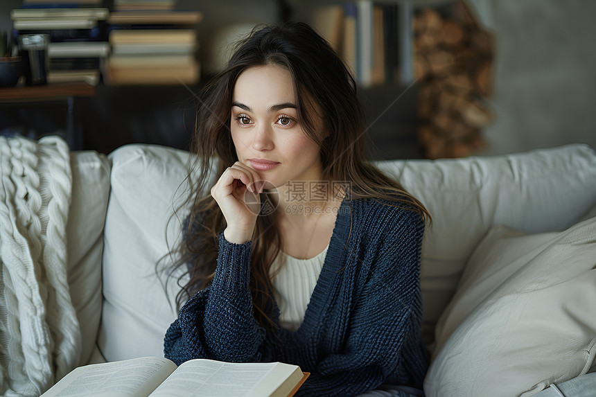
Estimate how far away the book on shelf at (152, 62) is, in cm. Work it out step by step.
Edge pixels: (108, 61), (196, 61)
Actual size ≈ 33.2 cm
Apparent size = 196 - 108 = 88 px
Focal length ≈ 510 px
Distance = focal length × actual size / apparent size = 510 × 33.2 / 88 = 192.4 cm
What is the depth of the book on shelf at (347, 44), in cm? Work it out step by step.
Edge pixels: (352, 2), (353, 75)
Actual size ≈ 31.2 cm
Apparent size = √((353 - 352)² + (75 - 2)²) = 73 px
Distance = focal length × actual size / apparent size = 510 × 31.2 / 73 = 218.0 cm
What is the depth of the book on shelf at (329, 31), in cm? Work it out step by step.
Edge pixels: (336, 5), (336, 51)
Actual size ≈ 19.8 cm
Apparent size = 51 - 5 = 46 px
Distance = focal length × actual size / apparent size = 510 × 19.8 / 46 = 219.5 cm
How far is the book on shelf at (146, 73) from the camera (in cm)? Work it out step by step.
Edge pixels: (104, 75), (200, 73)
Actual size ≈ 36.4 cm
Apparent size = √((200 - 104)² + (75 - 73)²) = 96 px
Distance = focal length × actual size / apparent size = 510 × 36.4 / 96 = 193.4 cm
